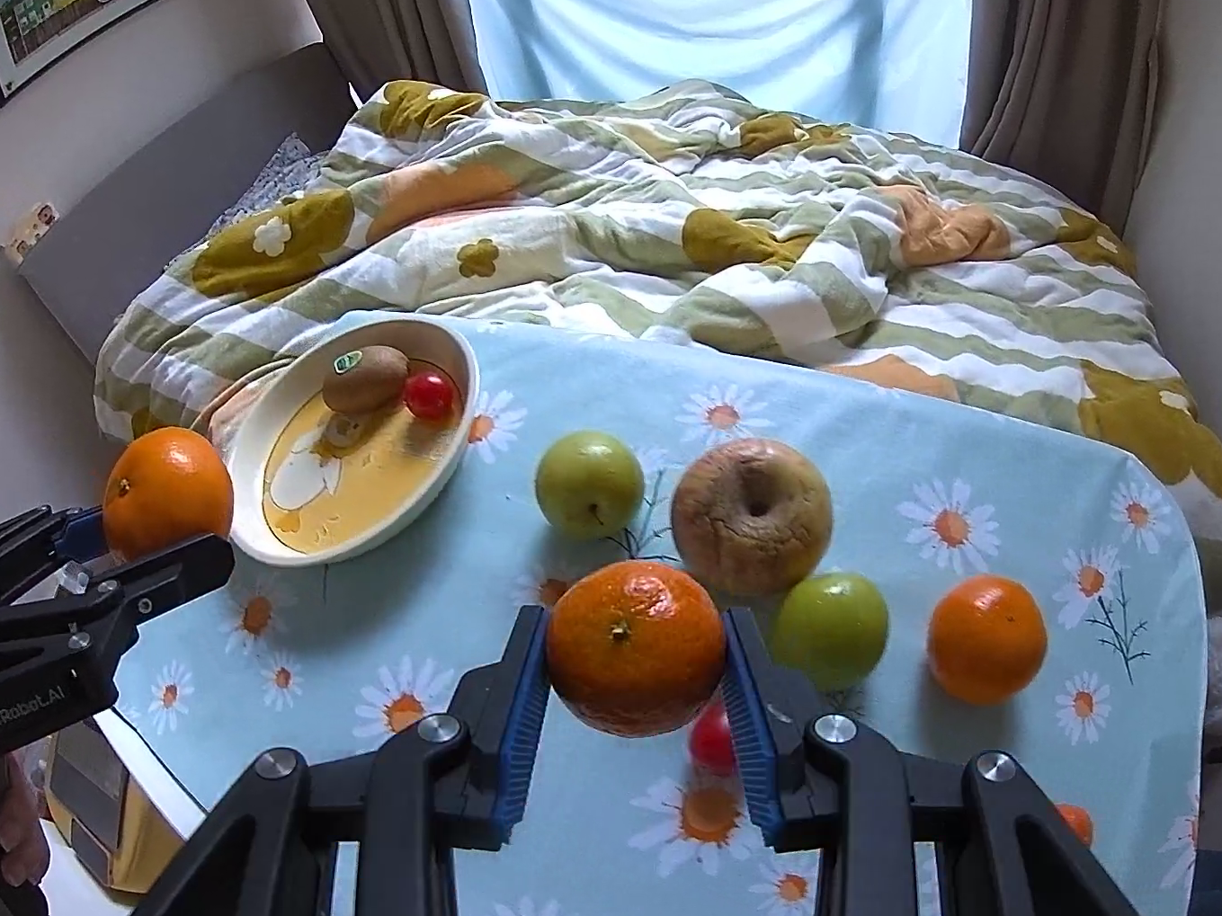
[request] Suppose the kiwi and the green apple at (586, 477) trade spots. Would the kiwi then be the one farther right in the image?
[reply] Yes.
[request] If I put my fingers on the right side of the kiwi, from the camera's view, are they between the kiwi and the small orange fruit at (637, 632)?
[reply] Yes.
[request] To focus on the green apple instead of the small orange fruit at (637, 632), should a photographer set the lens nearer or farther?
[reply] Farther.
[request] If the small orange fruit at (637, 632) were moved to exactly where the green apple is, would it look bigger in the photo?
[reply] No.
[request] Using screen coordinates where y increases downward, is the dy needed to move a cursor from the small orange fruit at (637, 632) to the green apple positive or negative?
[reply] Negative.
